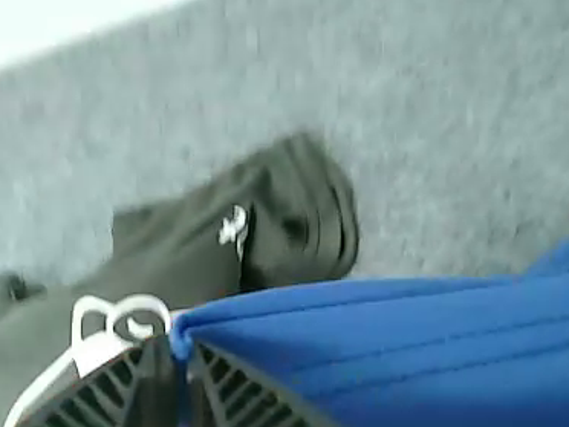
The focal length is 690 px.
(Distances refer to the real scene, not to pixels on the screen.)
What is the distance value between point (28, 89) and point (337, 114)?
0.804 feet

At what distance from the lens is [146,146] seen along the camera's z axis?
0.44 m

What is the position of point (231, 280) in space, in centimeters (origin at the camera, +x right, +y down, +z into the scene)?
(-2.5, 3.2, 32.5)

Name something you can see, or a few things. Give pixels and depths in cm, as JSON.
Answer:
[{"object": "dark olive shirt", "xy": [37, 331], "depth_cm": 30.7}]

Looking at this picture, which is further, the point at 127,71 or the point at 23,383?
the point at 127,71

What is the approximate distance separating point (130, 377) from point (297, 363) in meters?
0.04

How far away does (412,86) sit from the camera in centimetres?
39.8

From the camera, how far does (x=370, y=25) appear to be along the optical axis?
426 millimetres

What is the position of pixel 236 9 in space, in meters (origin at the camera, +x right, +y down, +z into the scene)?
(-0.033, -0.137, 0.469)

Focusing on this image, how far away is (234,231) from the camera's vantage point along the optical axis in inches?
12.86

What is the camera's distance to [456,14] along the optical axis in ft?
1.35

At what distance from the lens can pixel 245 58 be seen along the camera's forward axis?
17.59 inches

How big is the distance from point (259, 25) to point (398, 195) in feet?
0.53

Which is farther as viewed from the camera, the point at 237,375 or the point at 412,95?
the point at 412,95

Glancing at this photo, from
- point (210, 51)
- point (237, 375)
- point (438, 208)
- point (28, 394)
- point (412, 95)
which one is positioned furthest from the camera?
point (210, 51)

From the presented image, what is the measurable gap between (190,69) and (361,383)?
0.34m

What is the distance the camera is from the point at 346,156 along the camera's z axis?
0.39 metres

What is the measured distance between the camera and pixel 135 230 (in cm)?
38.0
